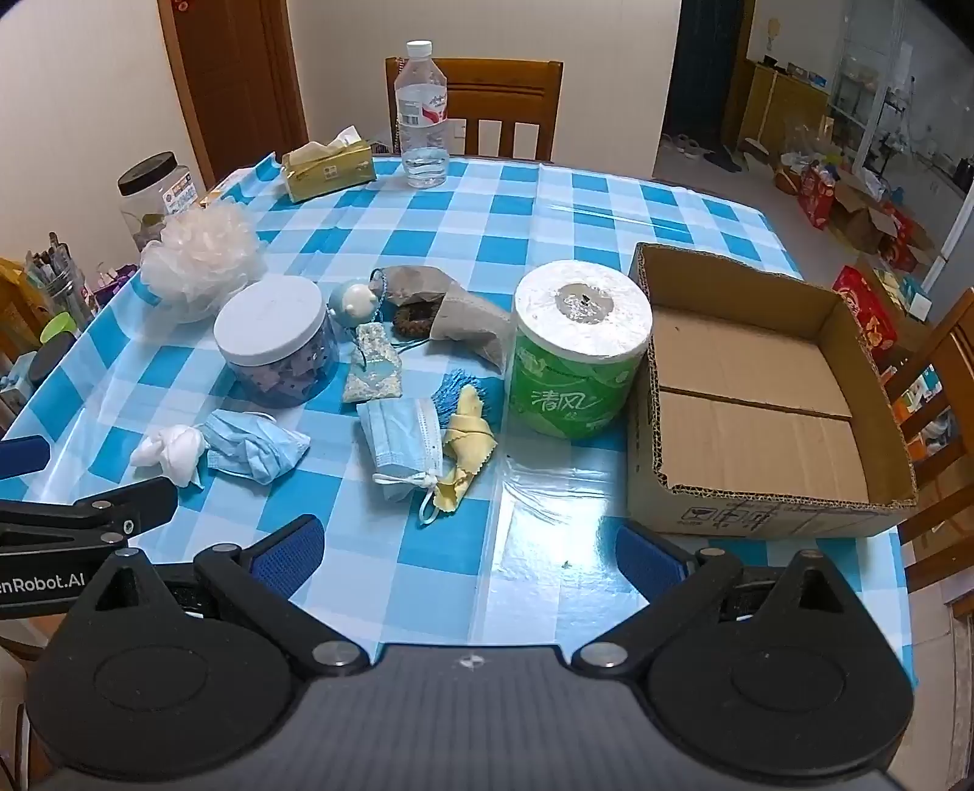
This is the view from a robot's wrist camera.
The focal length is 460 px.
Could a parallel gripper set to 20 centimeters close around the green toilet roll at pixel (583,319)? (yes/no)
yes
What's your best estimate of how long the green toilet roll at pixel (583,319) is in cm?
13.2 centimeters
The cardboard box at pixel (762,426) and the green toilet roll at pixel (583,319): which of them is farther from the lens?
the cardboard box
